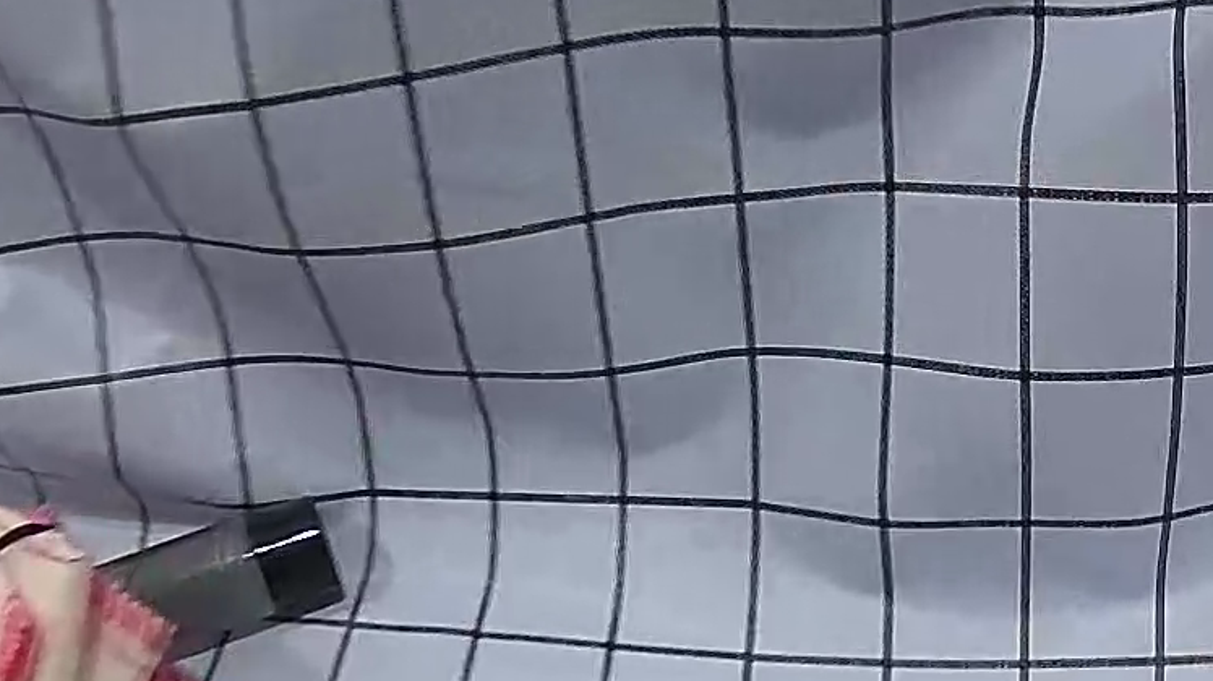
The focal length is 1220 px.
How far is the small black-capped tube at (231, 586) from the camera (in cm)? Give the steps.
Actual span: about 3.1 cm
Edges: (209, 525), (249, 637)
Span in the image = sqrt((249 - 209)^2 + (637 - 525)^2) = 119 px
Depth = focal length * actual span / span in the image = 1220 * 3.1 / 119 = 31.8 cm
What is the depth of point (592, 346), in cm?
29.0
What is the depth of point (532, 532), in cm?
31.9
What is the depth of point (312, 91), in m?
0.253
